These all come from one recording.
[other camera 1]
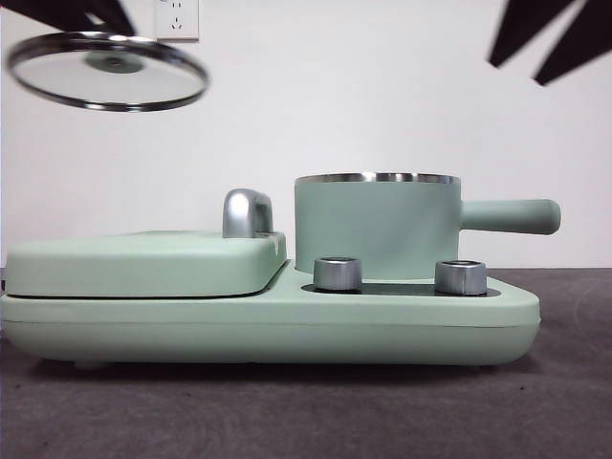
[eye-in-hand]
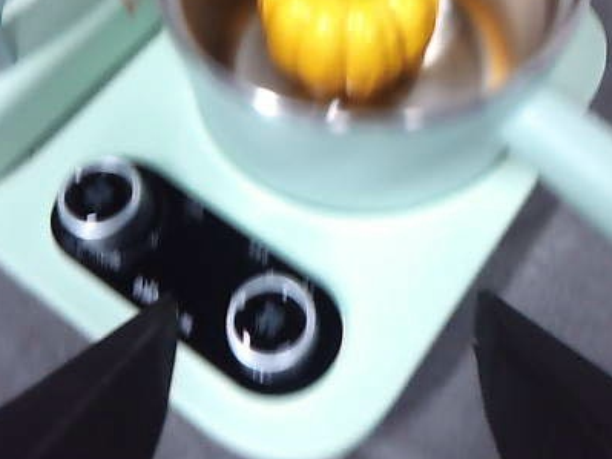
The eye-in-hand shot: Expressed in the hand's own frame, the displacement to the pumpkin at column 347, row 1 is 0.9 cm right, 2.9 cm up and 16.6 cm forward.
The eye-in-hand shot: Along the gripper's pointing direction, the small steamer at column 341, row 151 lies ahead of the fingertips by 11.2 cm.
